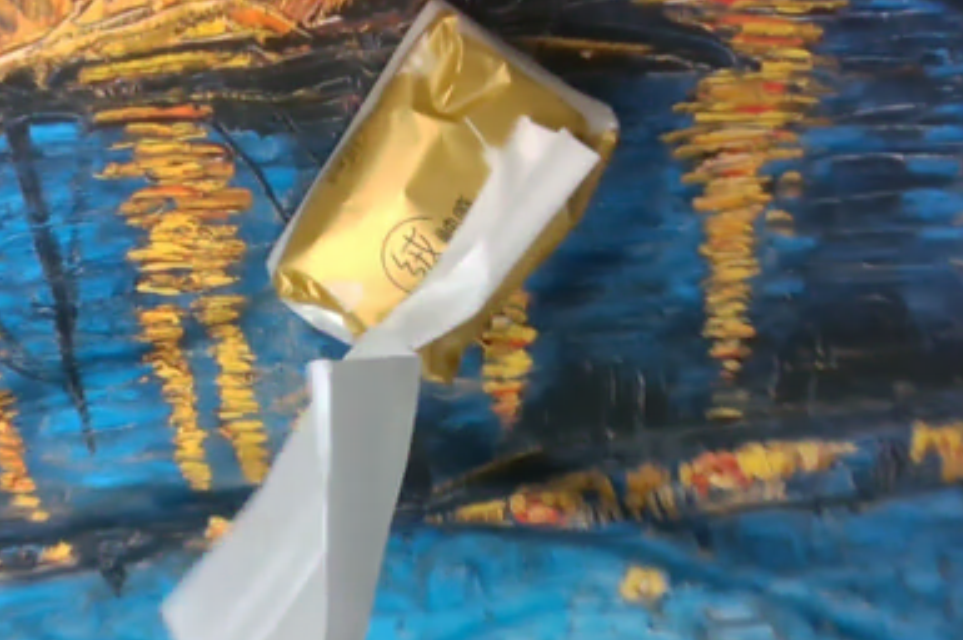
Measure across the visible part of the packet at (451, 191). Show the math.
Physical size ≈ 12.8 cm
Edge pixels: (359, 336), (534, 62)
Apparent size = √((534 - 359)² + (336 - 62)²) = 325 px
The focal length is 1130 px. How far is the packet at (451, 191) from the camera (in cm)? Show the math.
Distance from the camera = focal length · physical size / apparent size = 1130 · 12.8 / 325 = 44.5 cm
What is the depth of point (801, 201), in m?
0.52
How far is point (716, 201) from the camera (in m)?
0.52
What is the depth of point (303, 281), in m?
0.47
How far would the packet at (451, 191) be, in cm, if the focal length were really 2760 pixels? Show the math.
Distance from the camera = focal length · physical size / apparent size = 2760 · 12.8 / 325 = 108.7 cm
